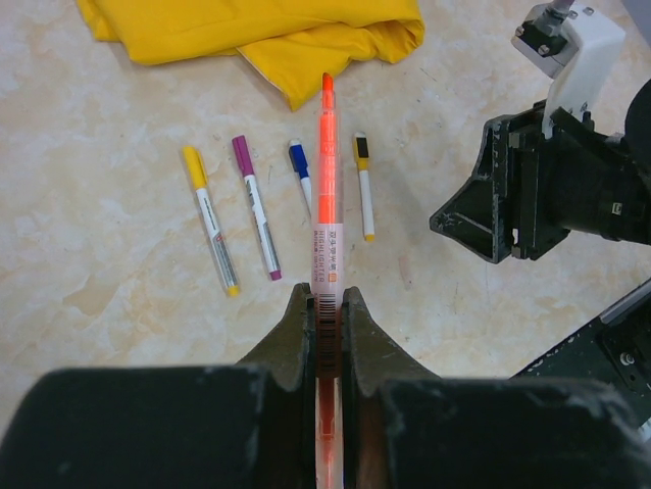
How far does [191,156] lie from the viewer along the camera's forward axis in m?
0.36

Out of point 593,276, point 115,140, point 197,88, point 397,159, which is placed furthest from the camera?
point 593,276

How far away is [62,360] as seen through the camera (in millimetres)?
309

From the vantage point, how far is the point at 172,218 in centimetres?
35.3

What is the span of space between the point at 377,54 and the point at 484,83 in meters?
0.14

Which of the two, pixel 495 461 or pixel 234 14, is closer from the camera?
pixel 495 461

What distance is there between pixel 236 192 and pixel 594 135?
11.05 inches

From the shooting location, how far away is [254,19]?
371 mm

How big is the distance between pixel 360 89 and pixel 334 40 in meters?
0.06

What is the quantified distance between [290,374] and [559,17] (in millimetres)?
245

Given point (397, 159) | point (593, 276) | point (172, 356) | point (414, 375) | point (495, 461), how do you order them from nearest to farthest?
1. point (495, 461)
2. point (414, 375)
3. point (172, 356)
4. point (397, 159)
5. point (593, 276)

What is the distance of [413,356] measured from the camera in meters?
0.38

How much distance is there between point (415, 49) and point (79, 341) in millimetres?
452

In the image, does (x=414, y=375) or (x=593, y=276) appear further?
(x=593, y=276)

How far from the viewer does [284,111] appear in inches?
15.84

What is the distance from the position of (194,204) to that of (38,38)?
0.21 m

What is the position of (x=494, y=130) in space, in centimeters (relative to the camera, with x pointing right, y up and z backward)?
(10.4, 7.0, -24.3)

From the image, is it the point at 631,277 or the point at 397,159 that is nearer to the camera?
the point at 397,159

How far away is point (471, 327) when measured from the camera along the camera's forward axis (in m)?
0.40

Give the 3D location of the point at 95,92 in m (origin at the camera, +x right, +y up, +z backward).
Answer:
(-0.210, 0.138, -0.362)

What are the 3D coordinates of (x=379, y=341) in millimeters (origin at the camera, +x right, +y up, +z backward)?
(13, -23, -93)

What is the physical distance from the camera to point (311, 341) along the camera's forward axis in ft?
0.30

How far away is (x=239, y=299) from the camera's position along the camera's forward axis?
351mm
